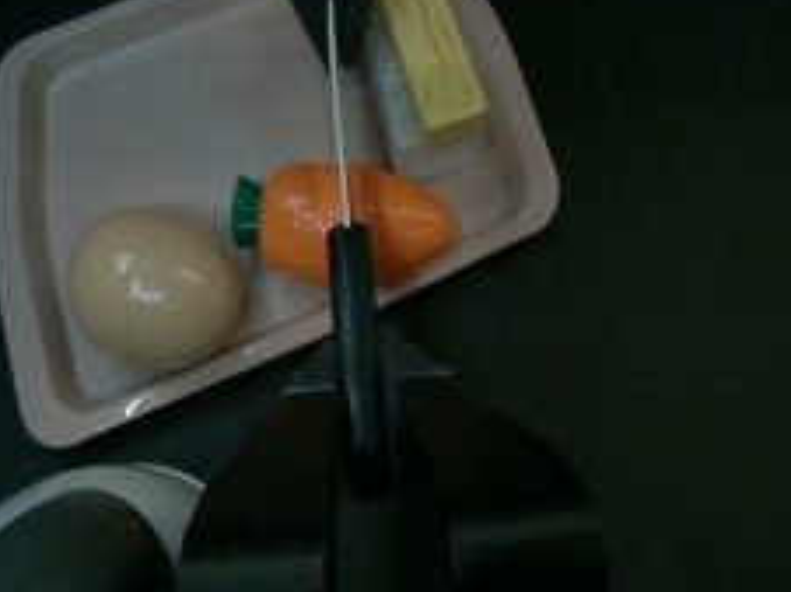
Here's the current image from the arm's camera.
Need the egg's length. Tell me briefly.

It's 6.1 centimeters long.

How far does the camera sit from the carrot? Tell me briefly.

20.6 centimeters, roughly.

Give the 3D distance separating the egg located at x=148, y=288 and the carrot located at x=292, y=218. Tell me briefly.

~5.5 centimeters

